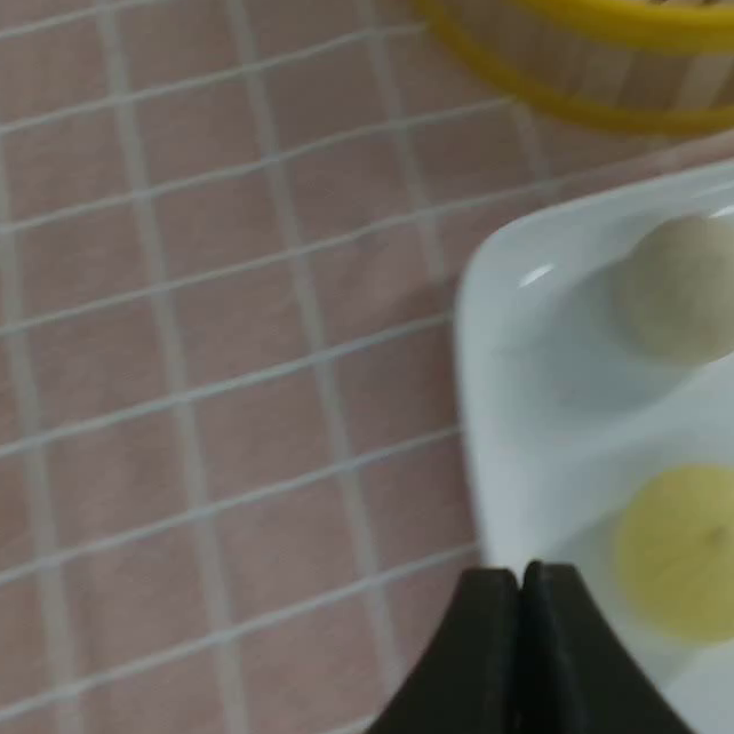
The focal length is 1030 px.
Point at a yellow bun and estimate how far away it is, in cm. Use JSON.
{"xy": [701, 550], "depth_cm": 30.4}
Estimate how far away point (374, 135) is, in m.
0.402
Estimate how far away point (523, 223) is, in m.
0.360
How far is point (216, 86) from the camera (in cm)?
40.4
